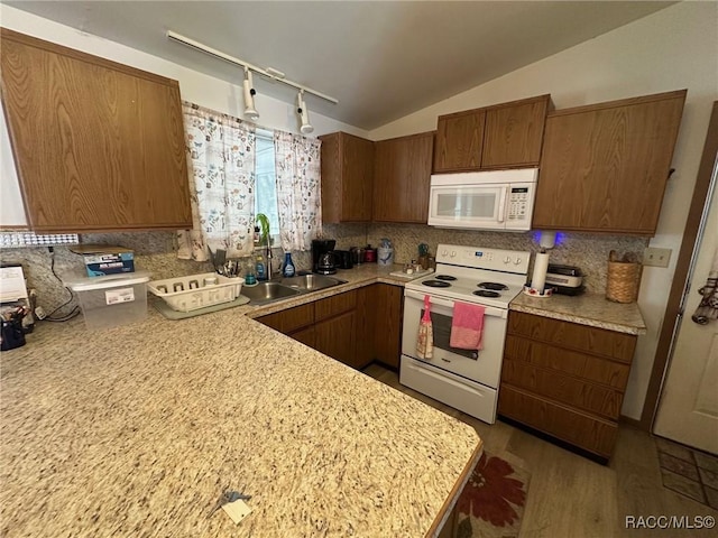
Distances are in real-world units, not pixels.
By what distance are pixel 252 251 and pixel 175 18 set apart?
1.33m

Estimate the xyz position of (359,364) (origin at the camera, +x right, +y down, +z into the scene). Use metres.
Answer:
(0.00, 0.83, 2.40)

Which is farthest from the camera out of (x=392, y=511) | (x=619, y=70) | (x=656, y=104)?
(x=619, y=70)

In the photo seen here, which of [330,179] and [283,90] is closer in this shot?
[283,90]

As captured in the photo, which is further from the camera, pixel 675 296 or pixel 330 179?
pixel 330 179

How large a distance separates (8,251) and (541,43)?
3124 mm

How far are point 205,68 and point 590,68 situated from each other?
248 centimetres

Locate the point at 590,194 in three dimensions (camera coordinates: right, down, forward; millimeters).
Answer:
(1382, -445, 1653)

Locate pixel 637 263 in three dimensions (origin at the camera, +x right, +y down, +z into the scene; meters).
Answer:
(1.74, -0.03, 1.73)

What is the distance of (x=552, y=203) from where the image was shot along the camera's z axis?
177 cm

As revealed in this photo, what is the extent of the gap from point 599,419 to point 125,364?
2.30 m

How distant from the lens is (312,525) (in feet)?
1.55

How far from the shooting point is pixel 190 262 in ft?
6.02

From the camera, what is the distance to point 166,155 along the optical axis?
1.34 metres

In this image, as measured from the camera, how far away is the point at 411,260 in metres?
2.85

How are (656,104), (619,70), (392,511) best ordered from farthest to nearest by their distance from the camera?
(619,70) > (656,104) > (392,511)

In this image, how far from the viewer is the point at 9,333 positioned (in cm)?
104

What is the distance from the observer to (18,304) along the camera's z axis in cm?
114

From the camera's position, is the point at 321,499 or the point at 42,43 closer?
the point at 321,499

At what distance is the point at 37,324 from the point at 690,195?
3503 mm

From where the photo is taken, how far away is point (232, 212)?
1.96 metres

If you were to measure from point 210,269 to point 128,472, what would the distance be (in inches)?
60.3

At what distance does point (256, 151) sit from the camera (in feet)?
6.91
